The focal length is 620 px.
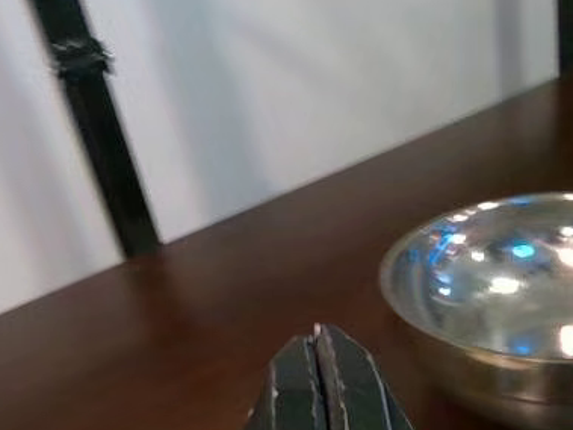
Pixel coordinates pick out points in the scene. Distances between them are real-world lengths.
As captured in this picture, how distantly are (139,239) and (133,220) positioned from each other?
0.026 m

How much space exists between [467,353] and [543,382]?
29mm

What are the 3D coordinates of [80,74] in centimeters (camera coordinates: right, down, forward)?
(-20.7, -14.0, 62.1)

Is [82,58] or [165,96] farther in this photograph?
[165,96]

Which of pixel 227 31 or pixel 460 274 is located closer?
pixel 460 274

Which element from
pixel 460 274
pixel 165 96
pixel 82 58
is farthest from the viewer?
pixel 165 96

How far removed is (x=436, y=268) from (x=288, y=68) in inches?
25.91

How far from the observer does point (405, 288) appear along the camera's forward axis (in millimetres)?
306

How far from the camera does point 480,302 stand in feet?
1.040

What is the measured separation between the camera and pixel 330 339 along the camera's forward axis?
3.79 inches

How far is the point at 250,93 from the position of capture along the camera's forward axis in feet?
2.985

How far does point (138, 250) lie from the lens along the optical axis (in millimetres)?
705

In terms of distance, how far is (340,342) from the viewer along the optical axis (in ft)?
0.314

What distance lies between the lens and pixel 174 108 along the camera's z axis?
859mm

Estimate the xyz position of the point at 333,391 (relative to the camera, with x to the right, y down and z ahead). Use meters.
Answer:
(0.007, 0.025, 0.085)

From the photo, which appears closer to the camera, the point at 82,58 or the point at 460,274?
the point at 460,274

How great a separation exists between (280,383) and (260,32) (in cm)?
86.0

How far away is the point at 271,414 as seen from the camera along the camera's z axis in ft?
0.270

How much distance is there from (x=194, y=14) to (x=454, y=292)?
0.650 metres

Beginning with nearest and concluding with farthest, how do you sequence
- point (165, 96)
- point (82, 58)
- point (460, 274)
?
1. point (460, 274)
2. point (82, 58)
3. point (165, 96)

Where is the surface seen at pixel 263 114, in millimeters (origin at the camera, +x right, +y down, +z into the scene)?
(-35, -148, 926)

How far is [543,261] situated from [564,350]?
52mm

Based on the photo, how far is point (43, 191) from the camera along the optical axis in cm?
78.4
